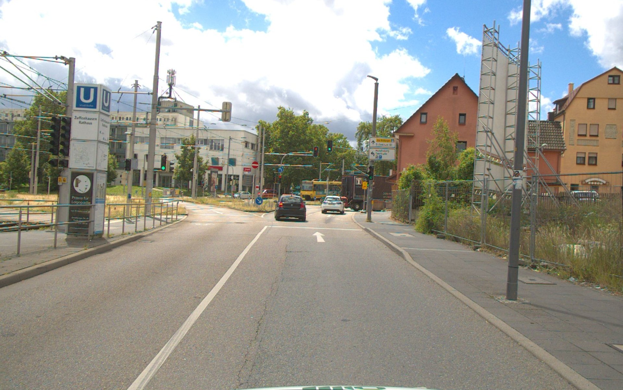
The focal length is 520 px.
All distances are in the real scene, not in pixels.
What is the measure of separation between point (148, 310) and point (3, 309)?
174cm

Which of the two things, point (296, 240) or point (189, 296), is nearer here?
point (189, 296)

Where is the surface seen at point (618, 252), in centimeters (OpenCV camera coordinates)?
(546, 104, 947)

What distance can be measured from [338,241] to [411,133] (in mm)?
27997

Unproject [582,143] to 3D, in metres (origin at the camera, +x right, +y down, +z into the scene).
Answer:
(30.89, -5.30, 60.76)

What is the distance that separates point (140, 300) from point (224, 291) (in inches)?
52.3

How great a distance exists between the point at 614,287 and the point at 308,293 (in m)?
5.24

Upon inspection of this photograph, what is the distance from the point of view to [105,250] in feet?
41.6

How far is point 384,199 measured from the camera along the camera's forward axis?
56.2m

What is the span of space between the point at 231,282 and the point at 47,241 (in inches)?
260

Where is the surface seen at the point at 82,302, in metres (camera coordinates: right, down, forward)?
(-3.15, 1.42, 7.05)

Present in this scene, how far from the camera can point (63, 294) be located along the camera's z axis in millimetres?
7469

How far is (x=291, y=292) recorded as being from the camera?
8.06 meters

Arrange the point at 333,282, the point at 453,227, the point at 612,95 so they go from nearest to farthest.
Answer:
the point at 333,282 < the point at 453,227 < the point at 612,95

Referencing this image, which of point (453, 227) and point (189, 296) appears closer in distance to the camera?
point (189, 296)

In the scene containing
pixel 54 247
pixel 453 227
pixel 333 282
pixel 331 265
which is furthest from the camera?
pixel 453 227

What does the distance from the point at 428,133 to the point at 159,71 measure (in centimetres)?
2307

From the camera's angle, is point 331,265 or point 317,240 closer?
point 331,265

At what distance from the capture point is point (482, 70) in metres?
19.2

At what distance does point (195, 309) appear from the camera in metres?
6.79

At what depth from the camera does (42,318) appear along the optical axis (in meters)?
6.13

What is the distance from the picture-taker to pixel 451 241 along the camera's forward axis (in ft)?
56.4

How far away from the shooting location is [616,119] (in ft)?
197
